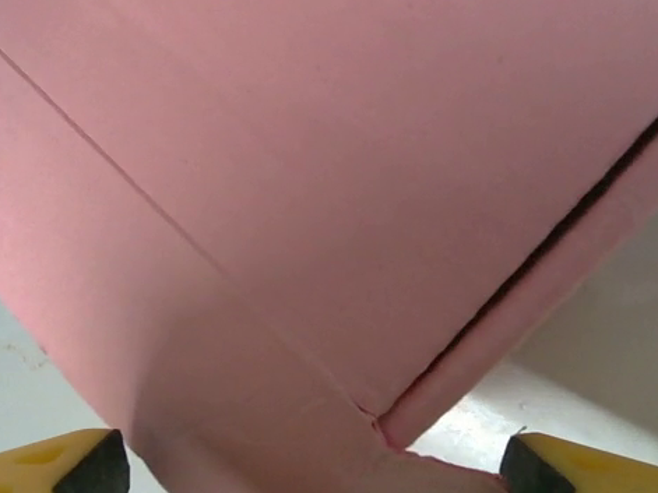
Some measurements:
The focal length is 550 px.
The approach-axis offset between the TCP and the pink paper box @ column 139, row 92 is 2.2 cm.
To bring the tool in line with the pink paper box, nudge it left.
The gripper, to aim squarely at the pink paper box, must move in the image up.
